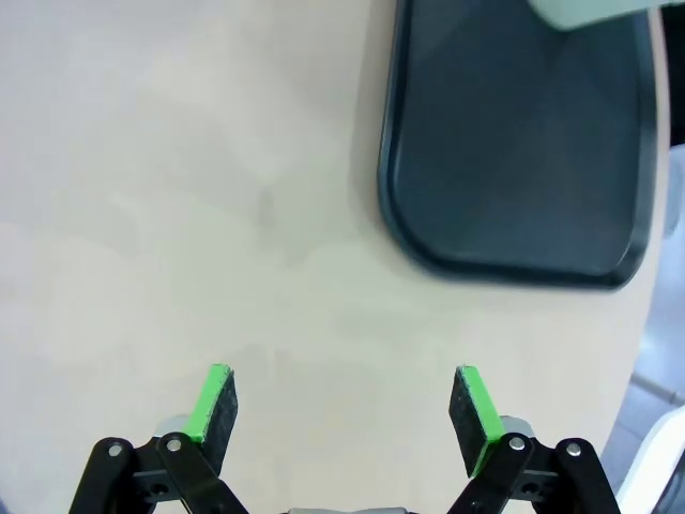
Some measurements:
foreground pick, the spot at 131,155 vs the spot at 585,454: the spot at 585,454
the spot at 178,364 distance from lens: 209 millimetres
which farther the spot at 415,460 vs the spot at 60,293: the spot at 415,460
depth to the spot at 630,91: 253 millimetres
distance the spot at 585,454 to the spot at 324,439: 191 millimetres
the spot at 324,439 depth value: 240 millimetres
